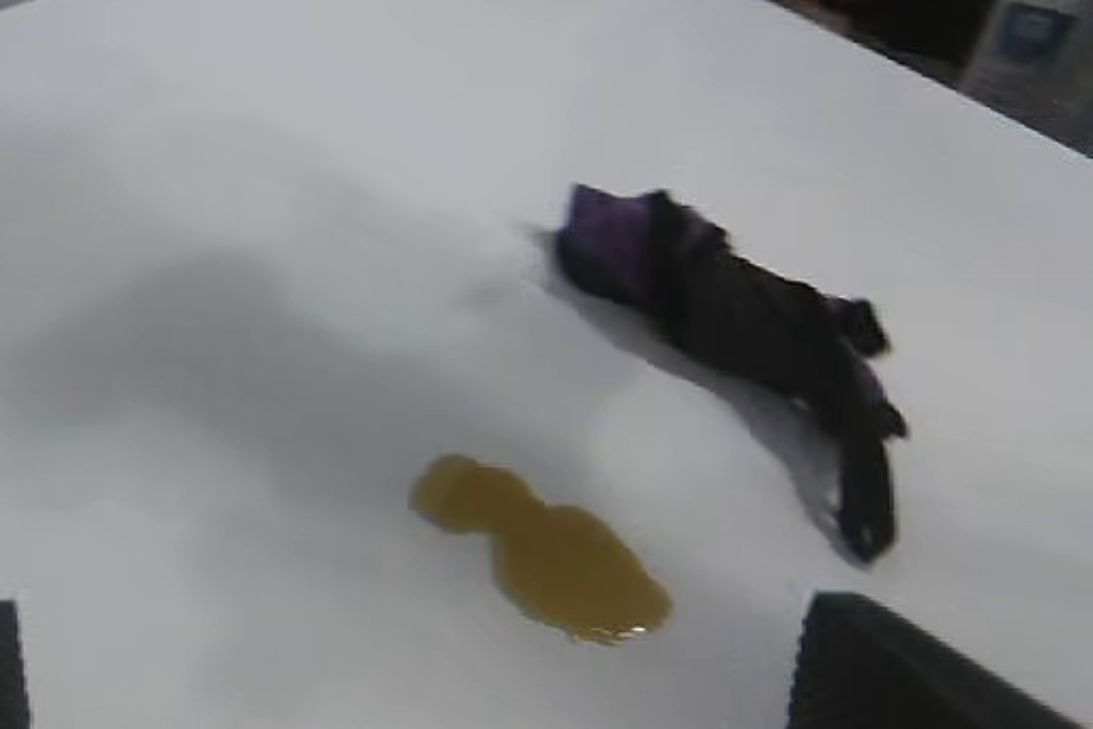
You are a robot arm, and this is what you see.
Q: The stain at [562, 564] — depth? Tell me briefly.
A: The estimated depth of the stain at [562, 564] from the camera is 27.6 cm.
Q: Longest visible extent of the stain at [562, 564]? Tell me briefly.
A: A ruler laid along the stain at [562, 564] would read about 6.7 cm.
